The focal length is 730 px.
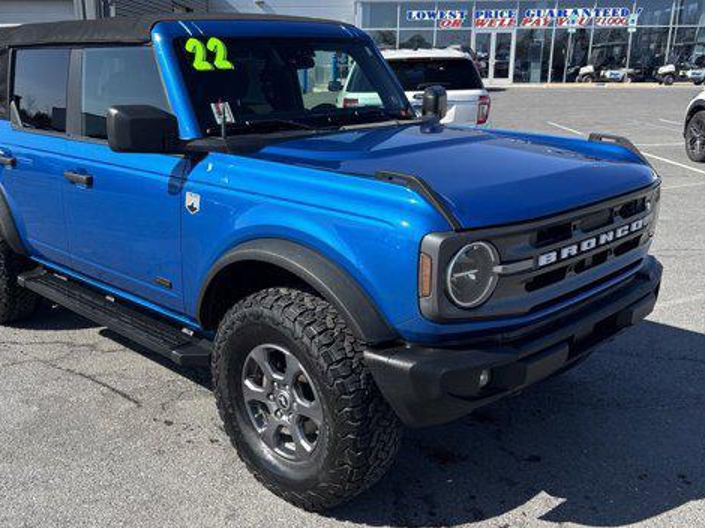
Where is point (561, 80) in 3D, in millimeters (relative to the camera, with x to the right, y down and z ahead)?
(10390, -9148, 37676)

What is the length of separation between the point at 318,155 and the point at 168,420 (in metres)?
1.62

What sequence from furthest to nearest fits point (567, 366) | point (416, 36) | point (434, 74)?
1. point (416, 36)
2. point (434, 74)
3. point (567, 366)

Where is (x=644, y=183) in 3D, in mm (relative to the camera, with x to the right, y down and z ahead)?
(1307, -359, 3405)

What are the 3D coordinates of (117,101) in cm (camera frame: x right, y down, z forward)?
(-122, -85, 378)

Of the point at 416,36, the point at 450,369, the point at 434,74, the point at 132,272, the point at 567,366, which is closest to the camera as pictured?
the point at 450,369

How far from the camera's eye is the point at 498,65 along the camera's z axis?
3688cm

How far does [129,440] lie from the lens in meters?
3.54

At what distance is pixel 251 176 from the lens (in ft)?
9.95

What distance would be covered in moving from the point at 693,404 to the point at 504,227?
2068mm

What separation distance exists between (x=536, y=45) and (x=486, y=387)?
36635 mm

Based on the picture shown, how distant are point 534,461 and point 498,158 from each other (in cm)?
142

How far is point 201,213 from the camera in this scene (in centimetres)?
321

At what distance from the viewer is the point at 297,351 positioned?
2795 mm

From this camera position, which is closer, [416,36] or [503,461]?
[503,461]

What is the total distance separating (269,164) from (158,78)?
92 centimetres

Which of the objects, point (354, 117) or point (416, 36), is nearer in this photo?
point (354, 117)

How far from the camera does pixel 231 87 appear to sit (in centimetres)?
359

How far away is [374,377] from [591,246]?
1.14 meters

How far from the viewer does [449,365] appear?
8.33ft

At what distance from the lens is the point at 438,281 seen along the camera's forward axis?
2497 millimetres

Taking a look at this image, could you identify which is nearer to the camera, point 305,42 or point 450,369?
point 450,369

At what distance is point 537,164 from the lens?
3.17 m
